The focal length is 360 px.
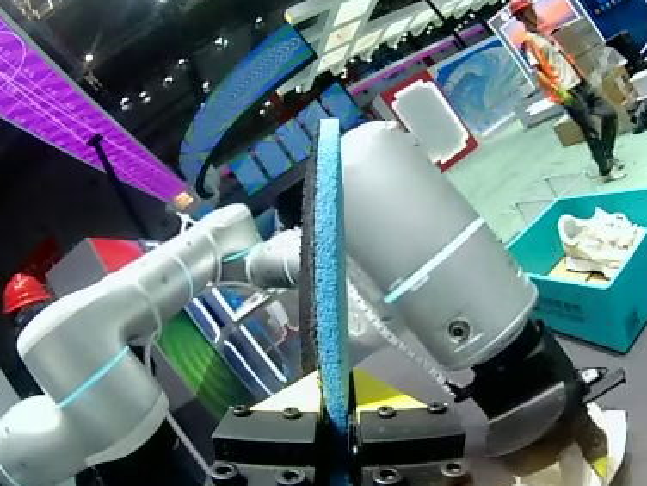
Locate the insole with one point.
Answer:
(331, 309)

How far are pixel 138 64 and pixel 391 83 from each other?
17.736 ft

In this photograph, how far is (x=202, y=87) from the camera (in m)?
7.227

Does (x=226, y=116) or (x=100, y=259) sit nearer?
(x=100, y=259)

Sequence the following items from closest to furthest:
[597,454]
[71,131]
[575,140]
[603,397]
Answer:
[597,454] → [603,397] → [575,140] → [71,131]

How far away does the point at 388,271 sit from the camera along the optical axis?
243 mm

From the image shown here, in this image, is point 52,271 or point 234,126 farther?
point 234,126

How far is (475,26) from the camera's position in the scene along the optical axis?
22.892 feet

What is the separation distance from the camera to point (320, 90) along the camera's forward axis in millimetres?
7655

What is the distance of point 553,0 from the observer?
4.844 m

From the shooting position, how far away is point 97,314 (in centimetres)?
35.1

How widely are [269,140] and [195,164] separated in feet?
5.546

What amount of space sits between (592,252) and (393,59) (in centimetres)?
815.4

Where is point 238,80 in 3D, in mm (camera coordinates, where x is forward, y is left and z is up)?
(7085, 1839, 3452)

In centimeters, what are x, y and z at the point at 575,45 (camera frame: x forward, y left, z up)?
(295.5, -283.8, 224.5)

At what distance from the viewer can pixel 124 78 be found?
5.982 meters

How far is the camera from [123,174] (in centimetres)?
732.7

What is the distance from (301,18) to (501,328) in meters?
8.055
